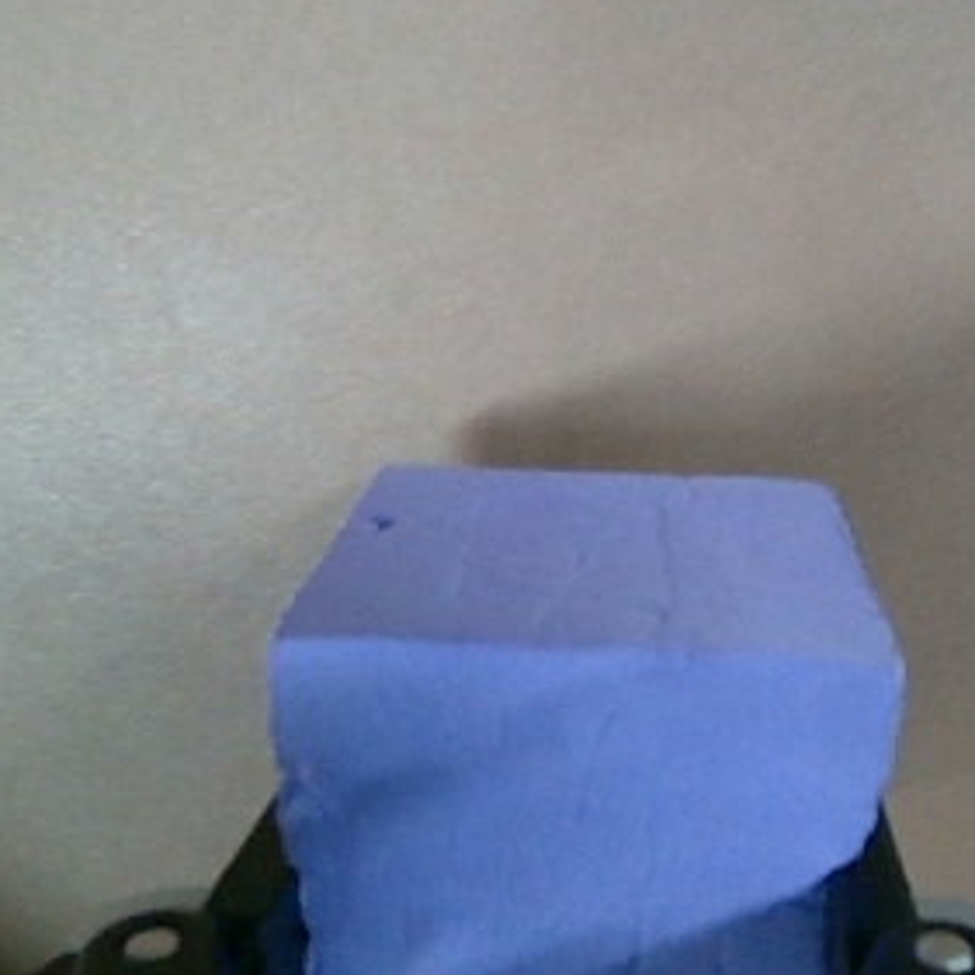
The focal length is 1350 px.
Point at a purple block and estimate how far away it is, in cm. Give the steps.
Position in the image: (591, 709)
Endpoints: (281, 816), (864, 832)
Apparent size = sqrt((864 - 281)^2 + (832 - 816)^2) = 583 px
Actual size: about 5.5 cm
Depth = focal length * actual size / apparent size = 1350 * 5.5 / 583 = 12.7 cm
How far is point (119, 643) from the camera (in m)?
0.204
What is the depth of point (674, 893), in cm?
12.8
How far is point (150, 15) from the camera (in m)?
0.189
